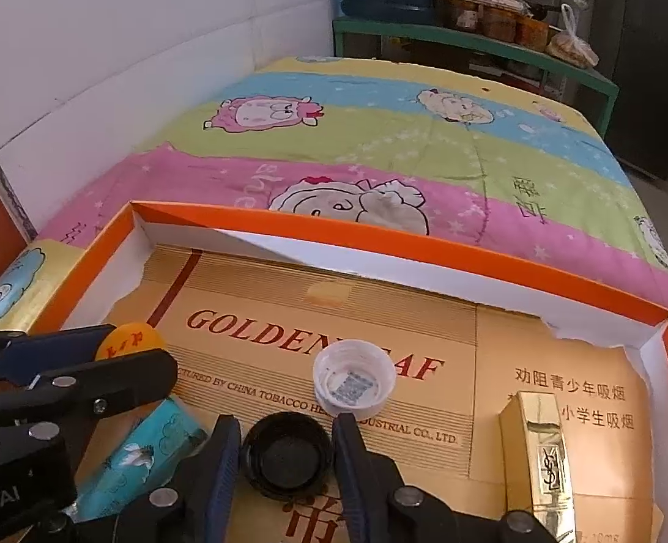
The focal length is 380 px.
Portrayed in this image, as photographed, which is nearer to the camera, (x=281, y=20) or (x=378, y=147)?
(x=378, y=147)

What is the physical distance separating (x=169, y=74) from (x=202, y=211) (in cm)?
28.5

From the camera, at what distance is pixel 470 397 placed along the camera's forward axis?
138 millimetres

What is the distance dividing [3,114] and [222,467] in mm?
285

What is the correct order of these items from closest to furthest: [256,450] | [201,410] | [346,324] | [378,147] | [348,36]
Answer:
[256,450], [201,410], [346,324], [378,147], [348,36]

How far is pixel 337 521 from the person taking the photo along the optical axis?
0.10m

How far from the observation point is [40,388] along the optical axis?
0.07m

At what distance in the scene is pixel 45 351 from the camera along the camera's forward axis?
0.350ft

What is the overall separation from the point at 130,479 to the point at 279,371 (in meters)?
0.07

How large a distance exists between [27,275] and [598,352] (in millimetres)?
342

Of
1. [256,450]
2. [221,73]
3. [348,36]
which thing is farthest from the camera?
[348,36]

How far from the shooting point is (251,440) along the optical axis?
0.362 feet

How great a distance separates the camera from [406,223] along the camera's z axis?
0.703ft

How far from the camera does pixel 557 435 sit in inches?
4.18

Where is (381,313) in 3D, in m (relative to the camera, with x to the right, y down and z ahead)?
(0.021, 0.019, 0.167)

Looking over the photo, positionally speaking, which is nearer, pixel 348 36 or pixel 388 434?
pixel 388 434

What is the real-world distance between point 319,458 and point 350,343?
0.05m

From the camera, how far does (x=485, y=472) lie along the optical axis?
115mm

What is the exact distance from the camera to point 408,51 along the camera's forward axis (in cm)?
154.9

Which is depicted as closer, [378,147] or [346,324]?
[346,324]

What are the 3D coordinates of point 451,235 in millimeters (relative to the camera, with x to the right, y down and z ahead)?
(69, -22, 211)

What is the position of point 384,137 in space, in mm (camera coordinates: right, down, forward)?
(44, -115, 304)

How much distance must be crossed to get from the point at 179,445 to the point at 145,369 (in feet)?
0.09
